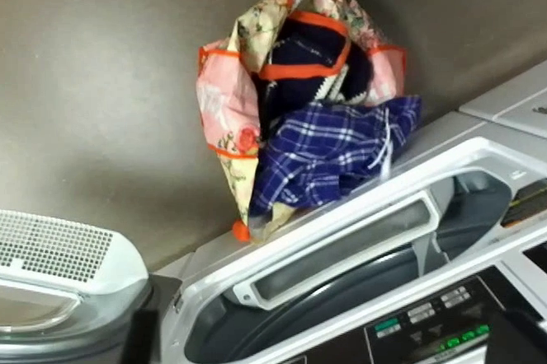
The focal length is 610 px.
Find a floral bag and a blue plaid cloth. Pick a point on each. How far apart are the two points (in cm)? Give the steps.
Floral bag: at (233, 57), depth ≈ 114.5 cm
Blue plaid cloth: at (332, 143), depth ≈ 113.2 cm
Difference in the image plane ≈ 24.9 cm
Depth difference = 114.5 − 113.2 = 1.3 cm
Total distance = √(difference in the image plane² + depth difference²) = √(24.9² + 1.3²) = 24.9 cm
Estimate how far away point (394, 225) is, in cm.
110.2
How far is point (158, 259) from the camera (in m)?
1.63
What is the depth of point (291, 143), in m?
1.14
